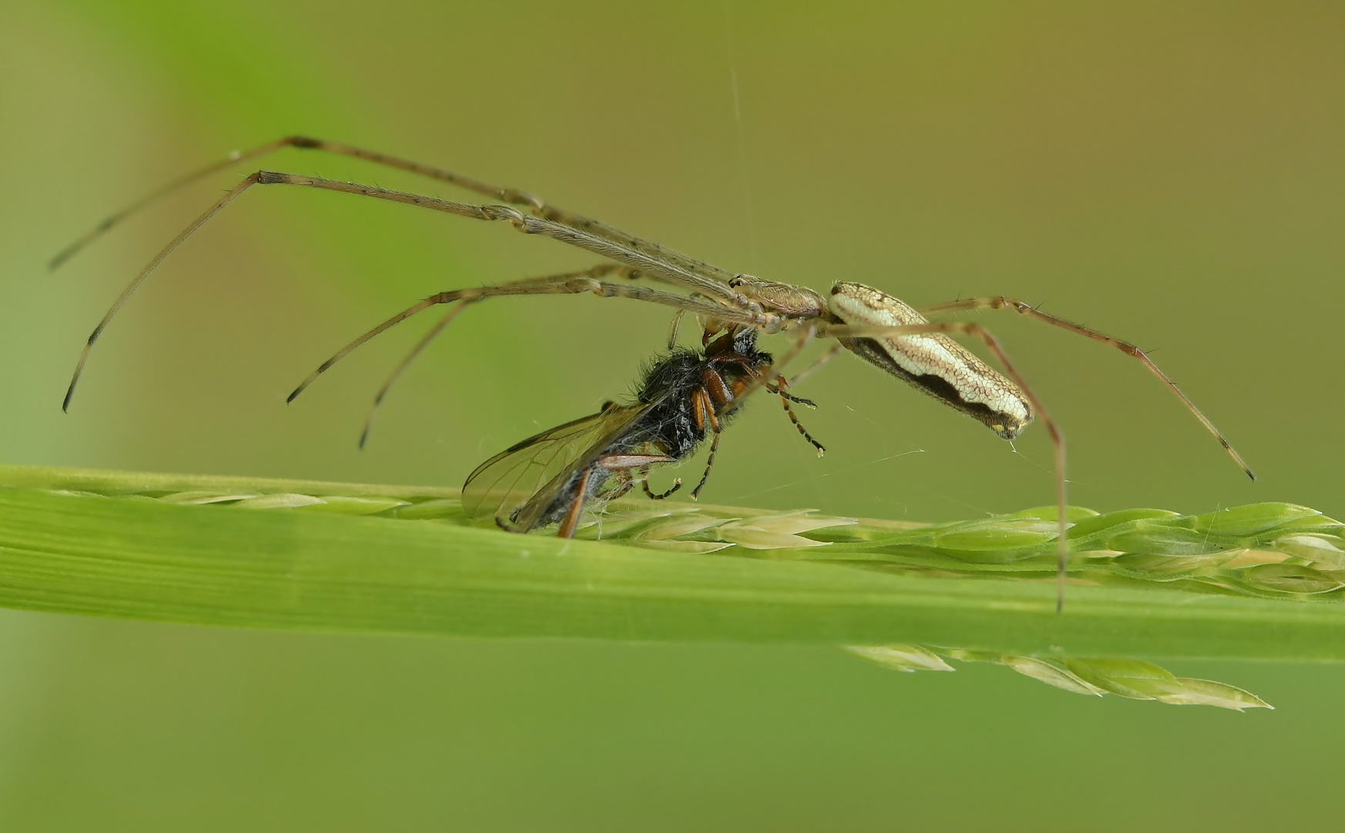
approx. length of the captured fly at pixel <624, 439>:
1.1 centimeters
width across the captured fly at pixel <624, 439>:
0.4 centimeters
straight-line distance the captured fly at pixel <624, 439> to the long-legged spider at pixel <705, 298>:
0.7 centimeters
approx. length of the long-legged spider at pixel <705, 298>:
4.1 centimeters
